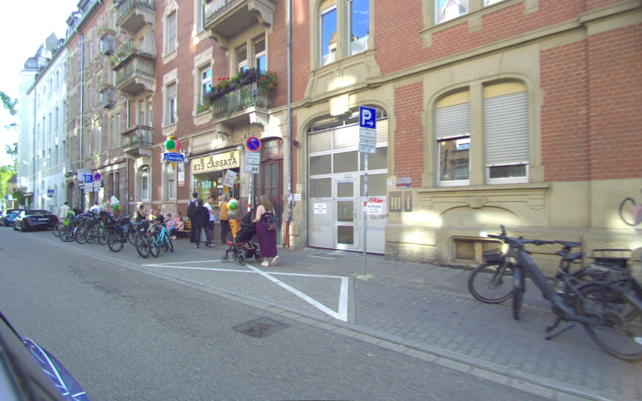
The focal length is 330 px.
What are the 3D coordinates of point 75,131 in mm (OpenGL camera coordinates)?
(-19735, 5410, -27347)

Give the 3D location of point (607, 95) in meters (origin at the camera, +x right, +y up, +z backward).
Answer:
(4.80, 1.66, -5.49)

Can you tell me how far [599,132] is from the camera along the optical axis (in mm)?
5541

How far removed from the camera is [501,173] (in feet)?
22.8

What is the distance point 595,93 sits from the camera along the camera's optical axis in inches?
219

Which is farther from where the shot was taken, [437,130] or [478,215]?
[437,130]

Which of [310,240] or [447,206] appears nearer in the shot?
[447,206]

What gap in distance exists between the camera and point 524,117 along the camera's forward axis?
21.4 ft

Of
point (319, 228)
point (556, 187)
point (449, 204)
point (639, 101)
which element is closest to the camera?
point (639, 101)

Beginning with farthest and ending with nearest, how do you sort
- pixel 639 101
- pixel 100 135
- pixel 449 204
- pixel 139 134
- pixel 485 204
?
pixel 100 135
pixel 139 134
pixel 449 204
pixel 485 204
pixel 639 101

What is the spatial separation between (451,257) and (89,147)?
2829 centimetres

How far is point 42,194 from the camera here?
36.5m

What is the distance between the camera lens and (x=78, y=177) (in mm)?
26607

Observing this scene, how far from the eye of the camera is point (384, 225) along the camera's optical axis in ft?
28.2

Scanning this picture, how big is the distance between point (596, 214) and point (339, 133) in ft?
19.8

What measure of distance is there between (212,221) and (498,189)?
29.2 ft

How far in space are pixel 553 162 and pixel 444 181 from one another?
2085mm

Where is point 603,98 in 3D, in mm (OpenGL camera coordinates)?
(4750, 1617, -5512)

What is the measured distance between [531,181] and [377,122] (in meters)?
3.19

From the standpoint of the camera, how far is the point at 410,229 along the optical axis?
773 centimetres

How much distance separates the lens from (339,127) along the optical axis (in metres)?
9.68

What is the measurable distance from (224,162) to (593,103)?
1106 cm

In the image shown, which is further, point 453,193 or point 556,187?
point 453,193
